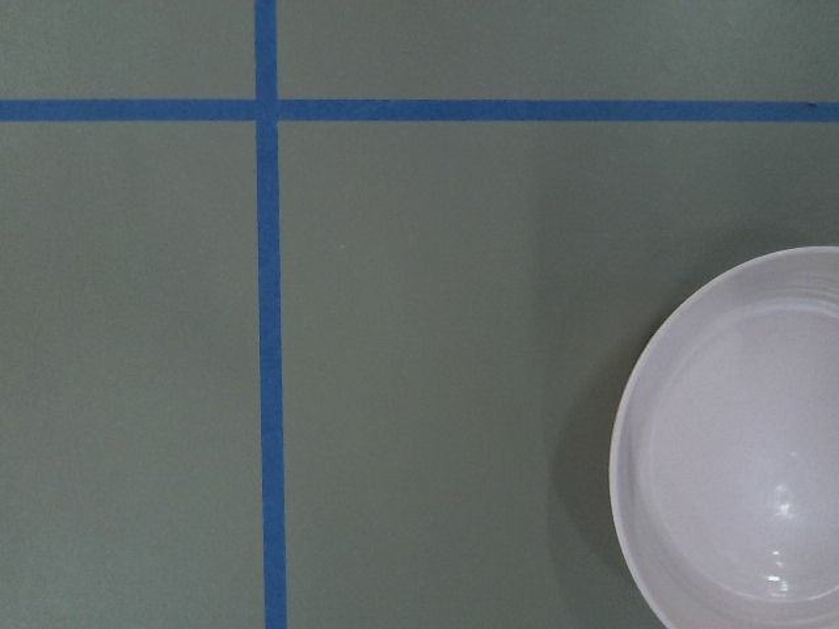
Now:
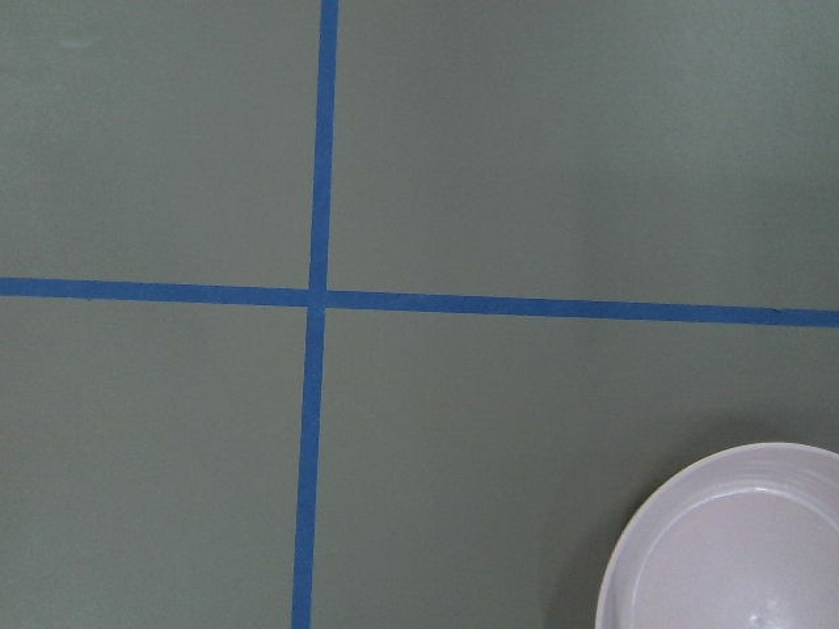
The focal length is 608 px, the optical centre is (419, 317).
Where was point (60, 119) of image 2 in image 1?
out of view
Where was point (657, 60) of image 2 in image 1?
out of view
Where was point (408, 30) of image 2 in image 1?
out of view
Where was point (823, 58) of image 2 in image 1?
out of view
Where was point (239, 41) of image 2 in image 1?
out of view
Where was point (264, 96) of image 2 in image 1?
out of view
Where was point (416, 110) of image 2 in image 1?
out of view
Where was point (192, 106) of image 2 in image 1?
out of view
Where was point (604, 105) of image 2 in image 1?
out of view
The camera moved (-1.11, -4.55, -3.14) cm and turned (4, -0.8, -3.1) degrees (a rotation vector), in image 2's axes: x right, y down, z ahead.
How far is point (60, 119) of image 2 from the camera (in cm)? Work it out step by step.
Same point in image 1: out of view, so can't triangulate
Estimated depth ≈ 34.6 cm
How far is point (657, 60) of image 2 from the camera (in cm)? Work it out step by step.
Same point in image 1: out of view, so can't triangulate
Estimated depth ≈ 36.8 cm
